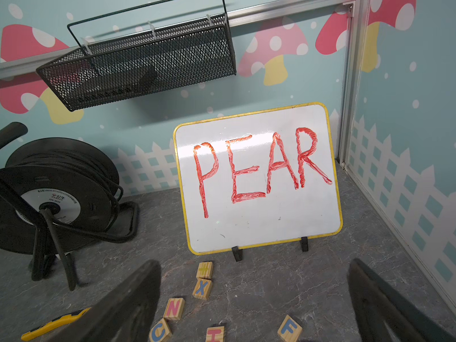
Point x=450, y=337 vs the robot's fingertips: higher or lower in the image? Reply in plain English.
In the image, point x=450, y=337 appears lower than the robot's fingertips.

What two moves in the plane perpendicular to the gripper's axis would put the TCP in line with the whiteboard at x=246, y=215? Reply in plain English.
It's 2.1 centimeters left and 20.1 centimeters down in the gripper's frame.

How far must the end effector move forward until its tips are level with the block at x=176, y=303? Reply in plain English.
About 15.9 centimeters, forward only.

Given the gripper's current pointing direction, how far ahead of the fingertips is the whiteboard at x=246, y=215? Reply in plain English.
The whiteboard is 28.0 centimeters ahead.

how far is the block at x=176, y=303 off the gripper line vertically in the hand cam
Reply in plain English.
Shift 30.4 centimeters down to line up.

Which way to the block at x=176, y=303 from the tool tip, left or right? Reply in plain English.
Left, as far as I can tell.

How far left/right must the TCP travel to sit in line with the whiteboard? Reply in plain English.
2.1 centimeters left.

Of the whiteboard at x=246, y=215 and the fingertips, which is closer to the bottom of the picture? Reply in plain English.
The fingertips are nearer the bottom of the picture than the whiteboard at x=246, y=215.

